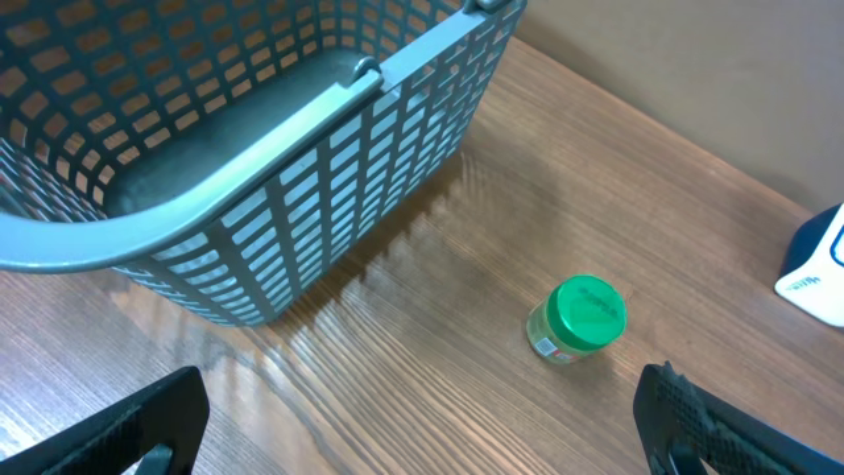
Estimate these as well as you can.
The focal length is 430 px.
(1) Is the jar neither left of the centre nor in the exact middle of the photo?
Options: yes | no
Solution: yes
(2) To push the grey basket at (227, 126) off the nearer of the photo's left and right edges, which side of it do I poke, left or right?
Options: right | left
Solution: right
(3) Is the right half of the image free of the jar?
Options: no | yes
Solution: no
